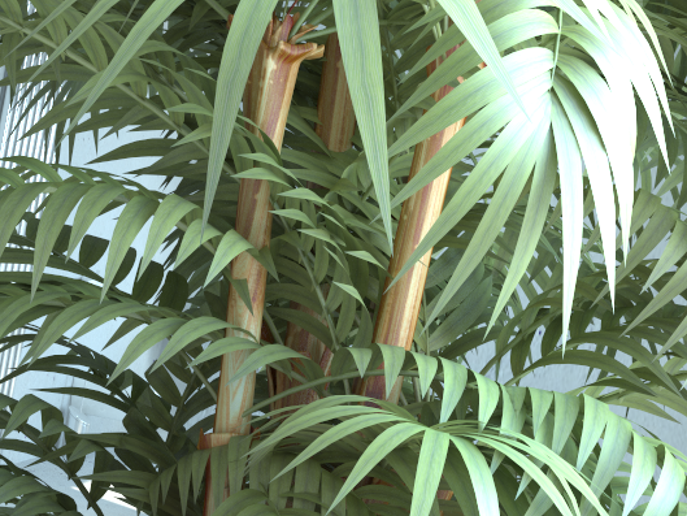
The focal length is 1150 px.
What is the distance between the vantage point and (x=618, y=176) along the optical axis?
422 mm

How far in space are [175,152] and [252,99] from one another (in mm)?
69

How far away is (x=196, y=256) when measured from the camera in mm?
957

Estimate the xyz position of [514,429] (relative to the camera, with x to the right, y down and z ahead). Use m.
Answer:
(0.09, 0.09, 0.59)

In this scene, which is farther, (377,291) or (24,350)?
(24,350)

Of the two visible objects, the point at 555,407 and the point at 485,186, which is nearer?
the point at 485,186

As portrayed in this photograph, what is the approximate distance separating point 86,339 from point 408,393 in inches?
44.0

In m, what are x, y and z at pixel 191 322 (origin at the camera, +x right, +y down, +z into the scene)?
(-0.09, 0.04, 0.68)

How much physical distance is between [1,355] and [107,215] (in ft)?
0.96

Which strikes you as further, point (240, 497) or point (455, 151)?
point (240, 497)

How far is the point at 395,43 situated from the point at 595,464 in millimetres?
301

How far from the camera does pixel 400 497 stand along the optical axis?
66cm

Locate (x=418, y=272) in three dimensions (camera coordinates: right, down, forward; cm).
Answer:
(5, 1, 70)

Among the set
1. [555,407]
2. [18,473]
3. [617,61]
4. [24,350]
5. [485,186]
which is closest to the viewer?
[485,186]

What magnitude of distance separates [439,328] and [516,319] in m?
0.05

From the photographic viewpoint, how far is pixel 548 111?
42 cm

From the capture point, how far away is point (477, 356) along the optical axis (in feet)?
5.89

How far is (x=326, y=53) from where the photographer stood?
78 centimetres

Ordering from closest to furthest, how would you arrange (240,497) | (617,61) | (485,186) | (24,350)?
(485,186)
(617,61)
(240,497)
(24,350)

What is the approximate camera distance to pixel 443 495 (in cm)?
75

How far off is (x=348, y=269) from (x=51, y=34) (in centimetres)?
22

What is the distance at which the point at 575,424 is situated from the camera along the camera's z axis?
0.67 m

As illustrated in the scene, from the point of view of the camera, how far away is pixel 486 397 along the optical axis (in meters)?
0.59
